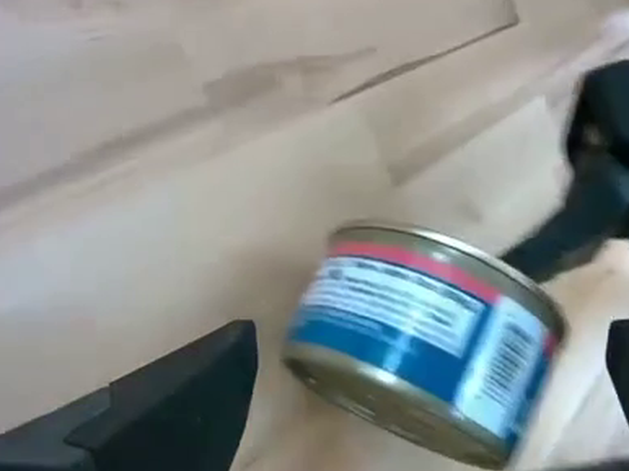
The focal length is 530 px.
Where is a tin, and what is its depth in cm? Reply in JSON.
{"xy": [422, 343], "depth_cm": 13.5}
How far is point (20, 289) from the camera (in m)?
0.135
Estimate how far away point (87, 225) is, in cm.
14.7
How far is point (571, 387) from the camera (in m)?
0.322
